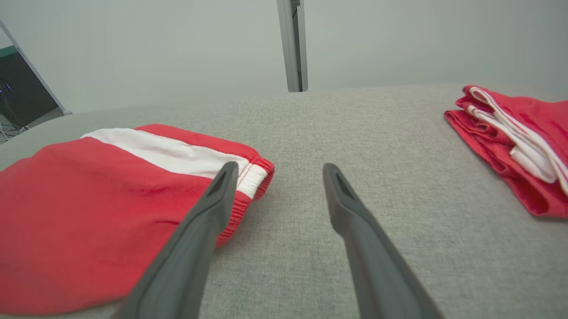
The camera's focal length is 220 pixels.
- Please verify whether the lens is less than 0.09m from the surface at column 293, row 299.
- Nope.
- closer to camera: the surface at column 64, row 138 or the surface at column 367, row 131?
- The surface at column 367, row 131.
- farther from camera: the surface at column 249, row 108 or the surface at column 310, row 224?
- The surface at column 249, row 108.
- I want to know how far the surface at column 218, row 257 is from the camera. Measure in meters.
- ~0.155m.
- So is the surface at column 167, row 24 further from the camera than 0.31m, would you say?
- Yep.
